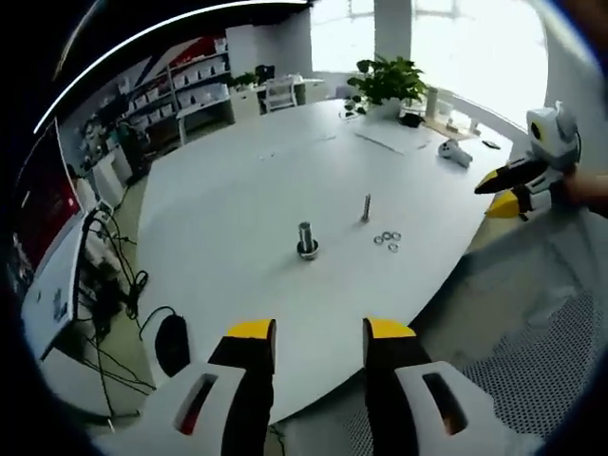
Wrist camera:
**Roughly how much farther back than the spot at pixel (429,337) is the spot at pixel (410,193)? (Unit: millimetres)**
220

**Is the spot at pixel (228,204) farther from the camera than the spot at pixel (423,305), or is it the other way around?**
spot at pixel (228,204)

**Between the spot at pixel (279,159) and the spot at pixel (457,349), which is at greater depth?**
spot at pixel (279,159)

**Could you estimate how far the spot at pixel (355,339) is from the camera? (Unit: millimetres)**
247

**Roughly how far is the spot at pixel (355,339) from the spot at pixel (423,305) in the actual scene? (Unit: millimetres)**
120

